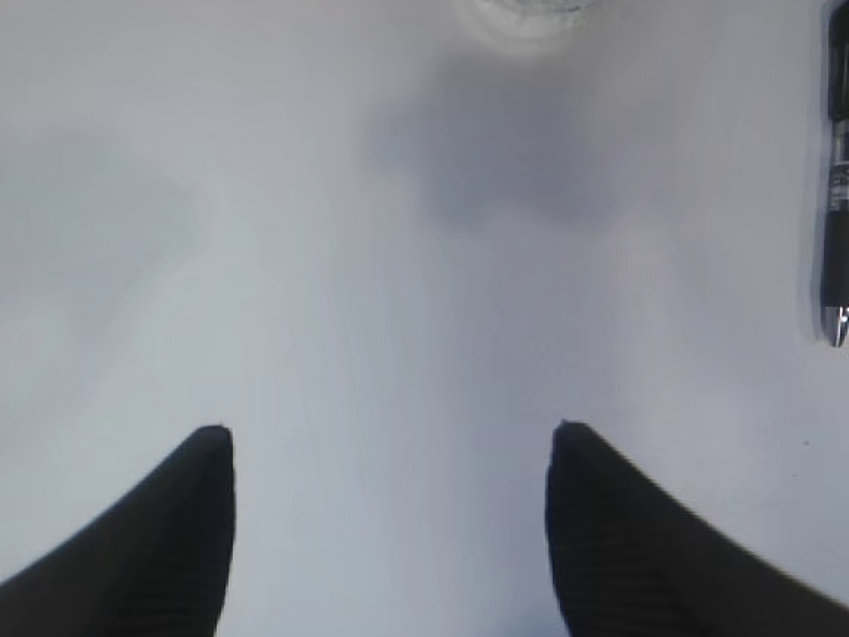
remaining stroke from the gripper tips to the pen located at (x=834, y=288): 15.8 cm
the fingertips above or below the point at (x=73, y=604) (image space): above
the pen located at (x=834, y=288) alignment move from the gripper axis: right 17.0 cm, then down 2.8 cm
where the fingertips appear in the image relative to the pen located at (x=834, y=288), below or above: below
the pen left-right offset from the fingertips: right 17.0 cm
